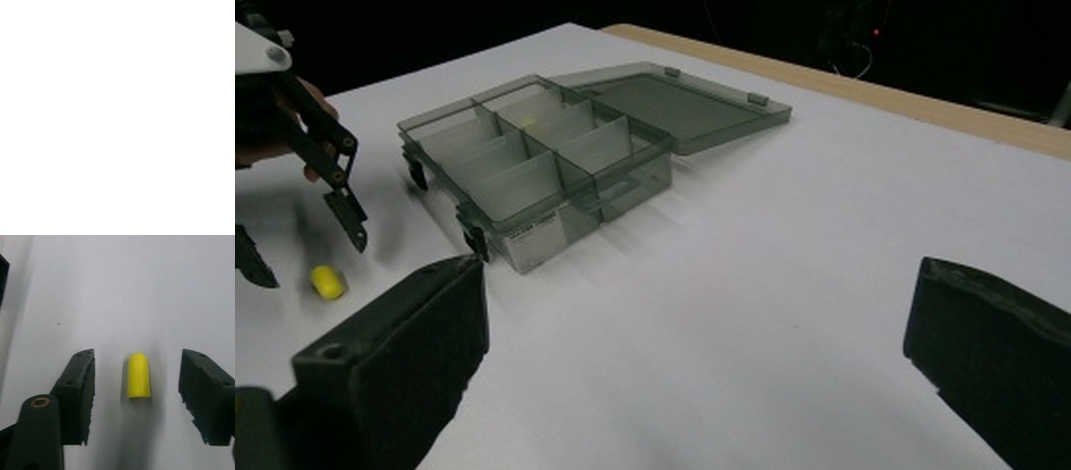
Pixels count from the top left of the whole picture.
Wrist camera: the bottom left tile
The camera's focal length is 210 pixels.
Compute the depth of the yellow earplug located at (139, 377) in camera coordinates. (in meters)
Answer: 0.114 m from the camera.
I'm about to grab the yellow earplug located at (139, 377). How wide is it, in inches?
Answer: Close to 0.4 in.
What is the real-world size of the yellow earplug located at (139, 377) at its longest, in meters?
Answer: Around 0.024 m long.
